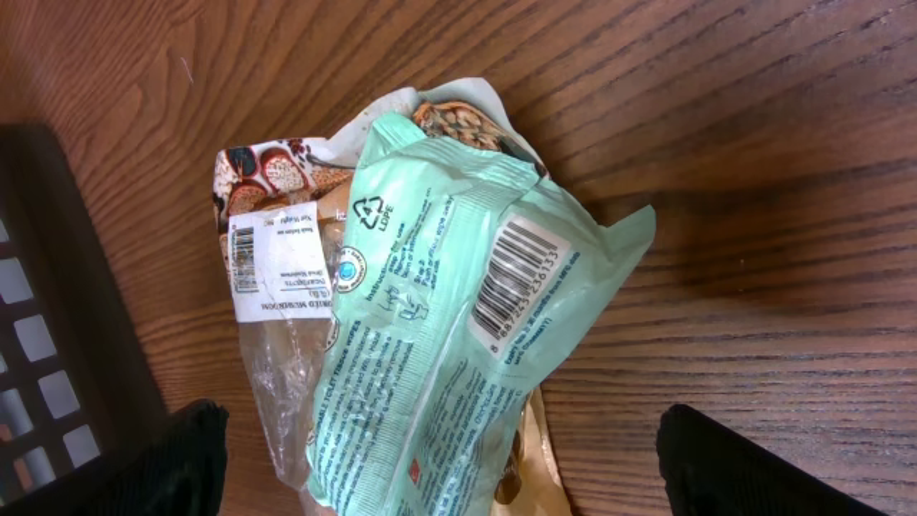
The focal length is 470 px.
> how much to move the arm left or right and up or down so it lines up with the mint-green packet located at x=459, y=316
Right: 0.001 meters; up: 0.010 meters
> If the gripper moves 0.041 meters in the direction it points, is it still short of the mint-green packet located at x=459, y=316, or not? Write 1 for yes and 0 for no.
0
